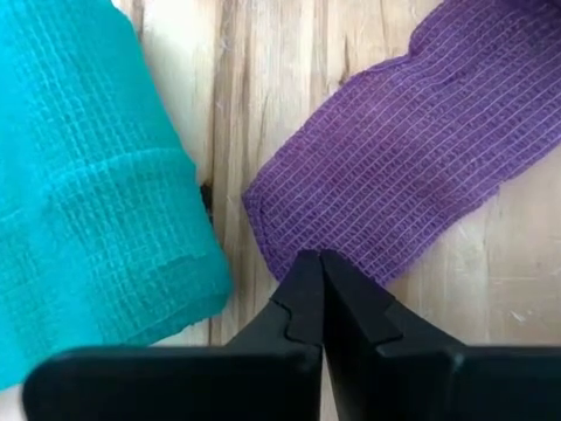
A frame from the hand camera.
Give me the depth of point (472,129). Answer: ~9.8 centimeters
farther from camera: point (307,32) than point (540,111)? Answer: yep
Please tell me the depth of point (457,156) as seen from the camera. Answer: ~9.8 centimeters
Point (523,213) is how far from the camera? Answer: ~10.2 centimeters
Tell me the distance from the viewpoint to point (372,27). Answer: ~11.2 centimeters
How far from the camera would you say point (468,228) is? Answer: ~10.5 centimeters
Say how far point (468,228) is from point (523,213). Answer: ~1.5 centimeters
